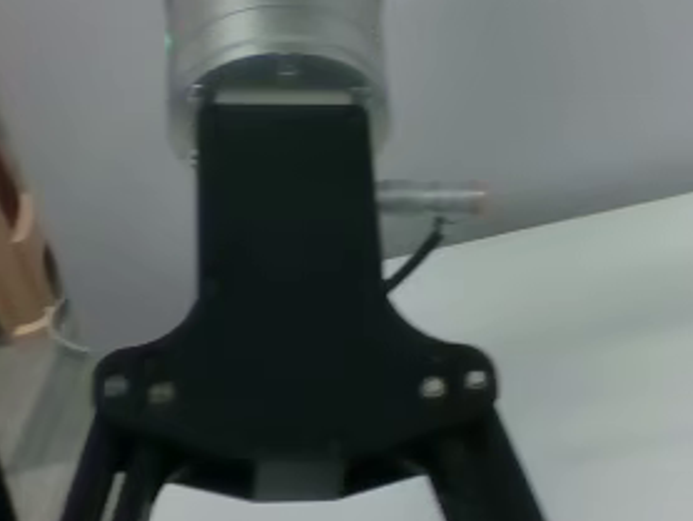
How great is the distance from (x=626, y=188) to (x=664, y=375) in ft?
0.558

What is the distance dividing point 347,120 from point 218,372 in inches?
2.56

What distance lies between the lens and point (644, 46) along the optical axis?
2.234 feet

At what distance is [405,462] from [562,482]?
8.63 inches

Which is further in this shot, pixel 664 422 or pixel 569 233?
pixel 569 233

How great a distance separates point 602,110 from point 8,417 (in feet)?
5.189

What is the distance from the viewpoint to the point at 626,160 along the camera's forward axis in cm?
70.6

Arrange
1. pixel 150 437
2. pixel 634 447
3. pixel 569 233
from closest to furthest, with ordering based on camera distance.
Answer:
pixel 150 437 < pixel 634 447 < pixel 569 233

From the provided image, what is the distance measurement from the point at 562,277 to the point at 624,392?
101mm

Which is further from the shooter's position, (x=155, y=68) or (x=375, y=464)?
(x=155, y=68)

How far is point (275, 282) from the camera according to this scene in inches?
12.37

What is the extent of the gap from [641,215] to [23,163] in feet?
0.951

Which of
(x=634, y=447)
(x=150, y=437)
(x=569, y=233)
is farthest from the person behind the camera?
(x=569, y=233)

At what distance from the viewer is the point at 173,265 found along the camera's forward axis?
0.740 metres

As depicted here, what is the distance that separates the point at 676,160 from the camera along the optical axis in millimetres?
706

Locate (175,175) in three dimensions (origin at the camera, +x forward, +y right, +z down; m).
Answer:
(0.717, -0.081, -0.040)

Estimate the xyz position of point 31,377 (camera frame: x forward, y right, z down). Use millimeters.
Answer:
(2219, -462, 172)

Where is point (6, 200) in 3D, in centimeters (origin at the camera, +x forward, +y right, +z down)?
(235.0, -52.7, -9.3)

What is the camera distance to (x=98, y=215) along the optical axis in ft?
2.395

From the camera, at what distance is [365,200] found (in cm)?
32.3

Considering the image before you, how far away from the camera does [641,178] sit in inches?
27.96

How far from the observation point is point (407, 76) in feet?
2.270

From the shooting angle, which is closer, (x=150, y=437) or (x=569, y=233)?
(x=150, y=437)
